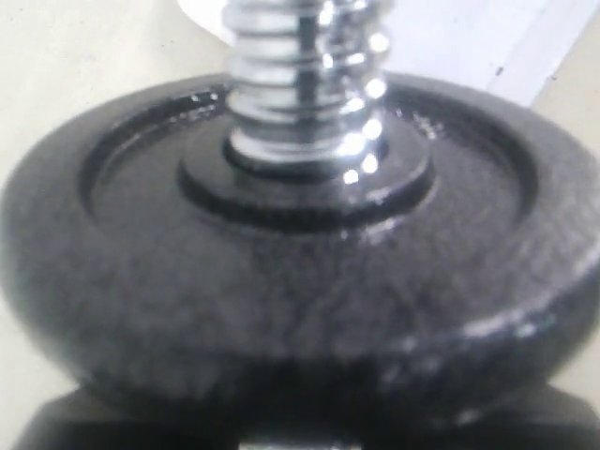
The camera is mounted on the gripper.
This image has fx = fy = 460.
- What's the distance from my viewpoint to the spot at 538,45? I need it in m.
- About 0.215 metres.
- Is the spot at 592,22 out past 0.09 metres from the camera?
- Yep.
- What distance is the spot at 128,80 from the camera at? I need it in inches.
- About 10.8 inches.
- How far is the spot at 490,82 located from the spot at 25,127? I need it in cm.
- About 26.7 centimetres.
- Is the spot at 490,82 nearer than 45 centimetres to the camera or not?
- Yep.
